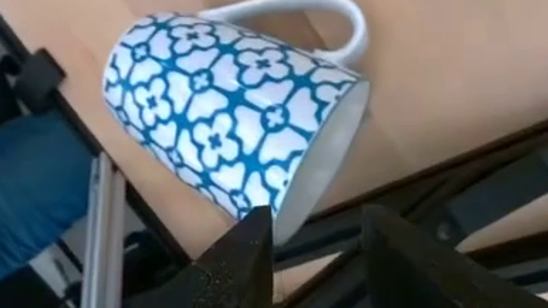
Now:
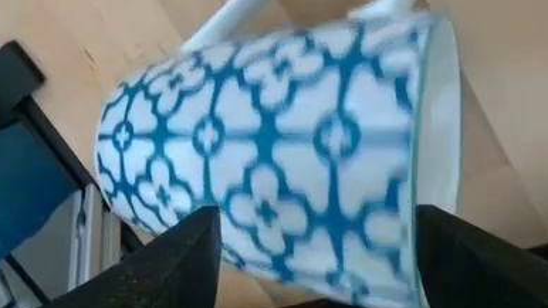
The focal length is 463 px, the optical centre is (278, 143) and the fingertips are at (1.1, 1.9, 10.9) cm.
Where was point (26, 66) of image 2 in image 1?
[52, 66]
